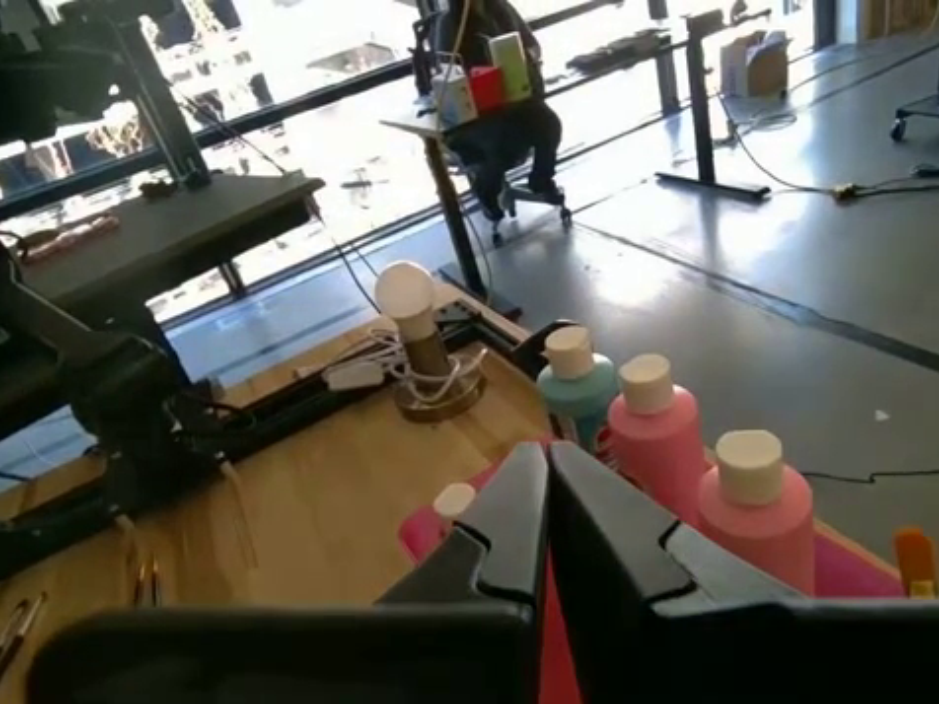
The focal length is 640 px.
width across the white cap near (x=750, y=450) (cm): 2.5
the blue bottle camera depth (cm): 38.5
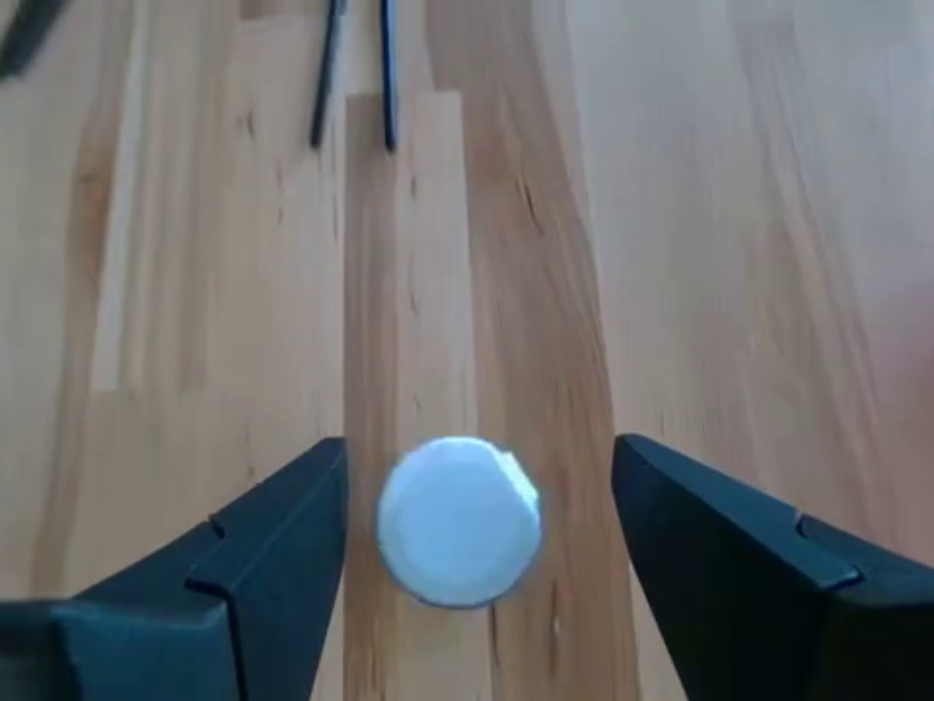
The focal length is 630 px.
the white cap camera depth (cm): 10.4
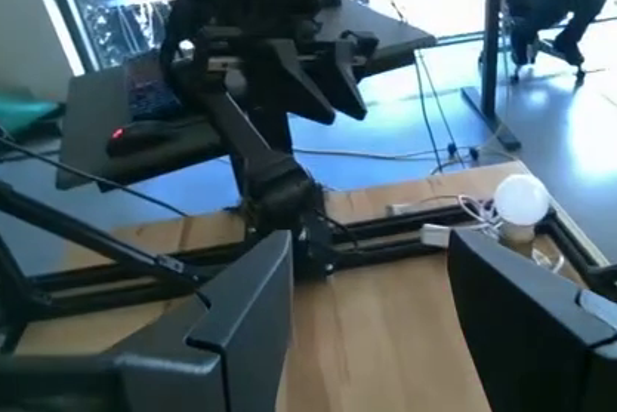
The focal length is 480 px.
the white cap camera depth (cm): 53.2
